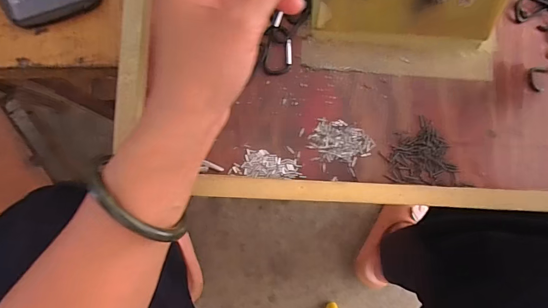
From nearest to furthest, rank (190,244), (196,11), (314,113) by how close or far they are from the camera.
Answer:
(196,11)
(314,113)
(190,244)

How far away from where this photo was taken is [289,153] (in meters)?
0.32

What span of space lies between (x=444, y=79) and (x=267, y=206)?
529 millimetres

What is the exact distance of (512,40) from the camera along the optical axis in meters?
0.34

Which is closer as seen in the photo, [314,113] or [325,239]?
[314,113]

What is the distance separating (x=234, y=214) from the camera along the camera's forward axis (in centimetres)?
74.1

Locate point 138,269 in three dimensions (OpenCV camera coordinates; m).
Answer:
(-0.083, 0.071, 0.225)

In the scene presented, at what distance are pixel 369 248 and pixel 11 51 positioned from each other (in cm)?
68.5

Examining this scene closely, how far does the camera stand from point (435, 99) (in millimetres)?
332

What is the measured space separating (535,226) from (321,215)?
18.03 inches

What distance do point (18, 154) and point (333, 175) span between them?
437mm

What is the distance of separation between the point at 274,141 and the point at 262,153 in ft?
0.05

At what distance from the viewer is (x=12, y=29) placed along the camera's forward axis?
12.38 inches

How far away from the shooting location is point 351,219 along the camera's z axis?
31.99 inches

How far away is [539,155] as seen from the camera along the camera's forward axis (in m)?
0.35

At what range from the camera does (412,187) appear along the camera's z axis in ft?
0.98

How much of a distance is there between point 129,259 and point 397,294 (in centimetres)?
73.7

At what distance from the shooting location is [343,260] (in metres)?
0.81

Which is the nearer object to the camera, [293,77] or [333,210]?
[293,77]

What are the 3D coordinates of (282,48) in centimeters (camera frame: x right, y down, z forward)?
(0.7, -9.2, 32.2)

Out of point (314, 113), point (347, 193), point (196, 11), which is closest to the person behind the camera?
point (196, 11)

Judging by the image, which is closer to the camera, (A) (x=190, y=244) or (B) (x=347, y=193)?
(B) (x=347, y=193)

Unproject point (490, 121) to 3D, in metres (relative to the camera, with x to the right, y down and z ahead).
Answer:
(0.199, -0.030, 0.337)
